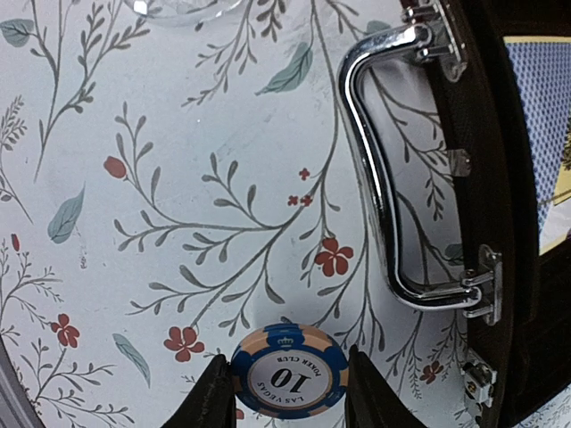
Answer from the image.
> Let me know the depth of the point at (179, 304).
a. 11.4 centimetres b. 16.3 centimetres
a
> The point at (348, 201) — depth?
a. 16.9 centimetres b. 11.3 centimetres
b
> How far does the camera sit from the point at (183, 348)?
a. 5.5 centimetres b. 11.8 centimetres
b
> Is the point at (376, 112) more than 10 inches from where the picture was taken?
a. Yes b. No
b
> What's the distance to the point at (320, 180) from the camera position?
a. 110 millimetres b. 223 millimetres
a
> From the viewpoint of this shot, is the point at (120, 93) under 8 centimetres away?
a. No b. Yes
a
